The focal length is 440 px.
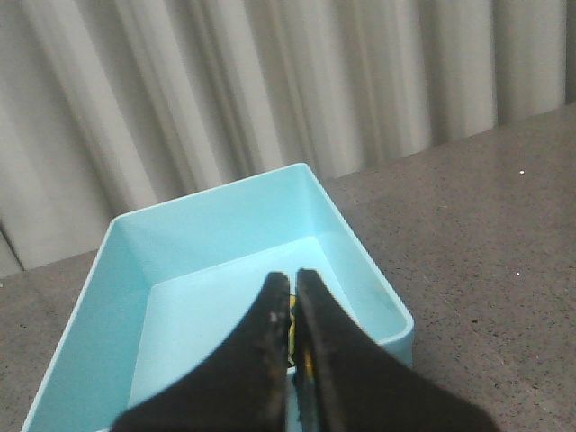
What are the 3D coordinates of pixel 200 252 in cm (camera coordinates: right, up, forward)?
(-11.2, -6.9, 56.1)

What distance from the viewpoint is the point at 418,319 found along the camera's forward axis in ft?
1.371

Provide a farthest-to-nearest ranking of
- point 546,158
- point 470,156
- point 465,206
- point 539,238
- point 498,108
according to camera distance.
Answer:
point 498,108 → point 470,156 → point 546,158 → point 465,206 → point 539,238

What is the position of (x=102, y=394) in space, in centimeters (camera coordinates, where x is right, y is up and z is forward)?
(-14.9, -15.7, 35.8)

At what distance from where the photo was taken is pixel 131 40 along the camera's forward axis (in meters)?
0.666

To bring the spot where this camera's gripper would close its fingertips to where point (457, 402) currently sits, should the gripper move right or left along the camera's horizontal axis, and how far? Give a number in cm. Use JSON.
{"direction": "right", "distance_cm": 2.3}

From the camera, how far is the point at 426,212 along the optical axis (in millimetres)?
589

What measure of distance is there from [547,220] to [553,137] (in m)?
0.257

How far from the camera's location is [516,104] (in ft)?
2.563

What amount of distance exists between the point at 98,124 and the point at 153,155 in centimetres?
9.0

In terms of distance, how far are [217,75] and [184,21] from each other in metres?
0.092

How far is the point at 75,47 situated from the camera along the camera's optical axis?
627 mm

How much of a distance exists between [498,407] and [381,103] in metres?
0.529

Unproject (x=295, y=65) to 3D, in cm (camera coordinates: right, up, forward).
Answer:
(1.1, 21.5, 72.1)

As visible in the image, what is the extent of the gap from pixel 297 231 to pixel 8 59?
448 mm

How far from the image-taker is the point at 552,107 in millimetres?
771

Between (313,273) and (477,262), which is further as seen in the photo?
(477,262)

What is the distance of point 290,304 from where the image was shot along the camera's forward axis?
0.097 meters

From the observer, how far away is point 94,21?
2.017 ft

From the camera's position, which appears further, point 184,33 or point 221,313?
point 184,33

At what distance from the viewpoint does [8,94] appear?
60.5 centimetres

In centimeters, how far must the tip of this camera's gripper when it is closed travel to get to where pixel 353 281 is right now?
29.7

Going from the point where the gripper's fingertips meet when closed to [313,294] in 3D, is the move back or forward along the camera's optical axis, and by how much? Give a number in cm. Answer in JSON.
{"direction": "back", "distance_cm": 1.8}

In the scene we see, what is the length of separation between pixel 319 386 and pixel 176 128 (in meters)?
0.685

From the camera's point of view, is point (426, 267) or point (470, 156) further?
point (470, 156)

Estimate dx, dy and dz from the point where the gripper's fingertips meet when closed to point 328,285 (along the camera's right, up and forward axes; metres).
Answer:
(0.044, -0.063, 0.368)

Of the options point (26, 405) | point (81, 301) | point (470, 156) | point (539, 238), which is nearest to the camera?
point (81, 301)
